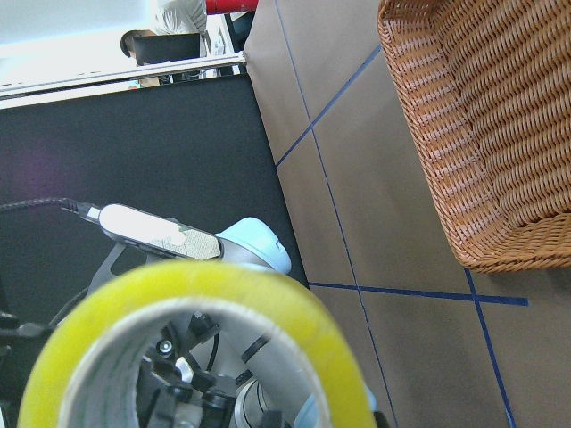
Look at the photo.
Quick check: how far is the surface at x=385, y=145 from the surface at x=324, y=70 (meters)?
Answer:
Around 0.253 meters, point to point.
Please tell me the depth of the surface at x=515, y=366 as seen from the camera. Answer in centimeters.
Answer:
Depth: 53.0 centimeters.
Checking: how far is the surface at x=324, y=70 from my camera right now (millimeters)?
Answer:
I'd say 851 millimeters.
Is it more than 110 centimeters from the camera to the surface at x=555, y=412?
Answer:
nope
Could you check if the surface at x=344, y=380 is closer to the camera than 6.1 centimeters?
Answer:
nope
